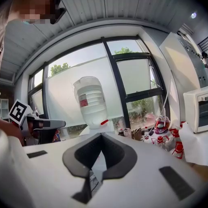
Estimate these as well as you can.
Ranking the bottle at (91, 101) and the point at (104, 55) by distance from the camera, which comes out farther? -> the point at (104, 55)
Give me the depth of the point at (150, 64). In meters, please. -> 1.050 meters
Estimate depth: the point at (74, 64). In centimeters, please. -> 113.1 centimeters
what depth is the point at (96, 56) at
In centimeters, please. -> 110.9 centimeters
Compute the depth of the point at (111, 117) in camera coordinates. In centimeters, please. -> 108.2 centimeters
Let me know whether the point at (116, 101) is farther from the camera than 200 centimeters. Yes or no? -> no
